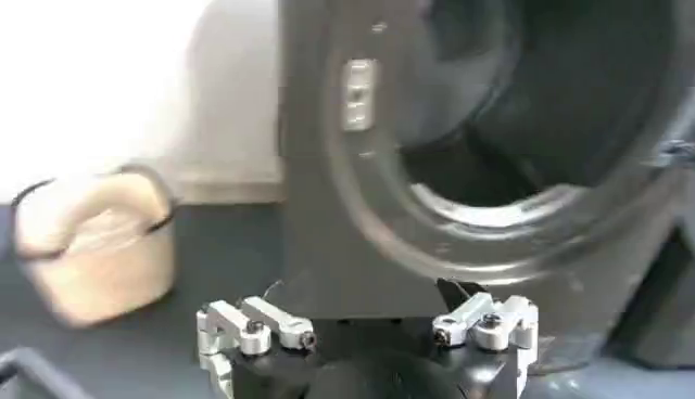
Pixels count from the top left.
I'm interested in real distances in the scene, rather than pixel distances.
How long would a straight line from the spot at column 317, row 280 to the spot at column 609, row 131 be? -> It's about 19.2 in.
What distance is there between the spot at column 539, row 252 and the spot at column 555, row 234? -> Close to 1.5 in.
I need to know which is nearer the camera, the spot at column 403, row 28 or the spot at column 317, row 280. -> Going with the spot at column 403, row 28.
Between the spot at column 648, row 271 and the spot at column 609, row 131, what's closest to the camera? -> The closer one is the spot at column 609, row 131.
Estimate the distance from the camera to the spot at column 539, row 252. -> It's 22.1 in away.
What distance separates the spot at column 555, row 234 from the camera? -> Close to 22.1 in.
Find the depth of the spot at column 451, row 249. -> Approximately 21.8 in.
